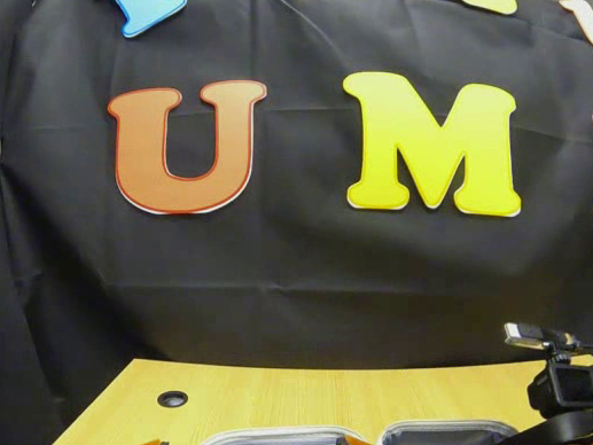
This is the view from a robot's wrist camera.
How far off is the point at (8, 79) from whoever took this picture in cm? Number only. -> 52.9
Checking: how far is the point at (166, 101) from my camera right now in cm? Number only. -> 60.4
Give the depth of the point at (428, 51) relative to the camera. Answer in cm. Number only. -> 59.7
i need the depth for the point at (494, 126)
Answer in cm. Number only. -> 58.9
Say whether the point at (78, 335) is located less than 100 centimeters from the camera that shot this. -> yes
